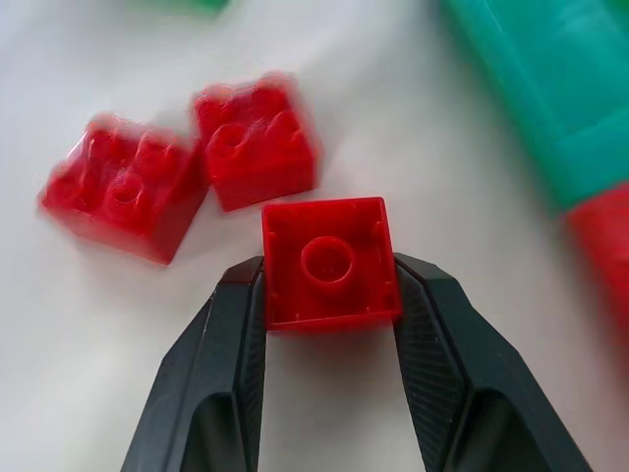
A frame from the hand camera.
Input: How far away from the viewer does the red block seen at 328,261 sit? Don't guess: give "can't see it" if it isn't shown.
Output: about 9.3 centimetres
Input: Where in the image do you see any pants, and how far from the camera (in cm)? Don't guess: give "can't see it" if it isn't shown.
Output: can't see it
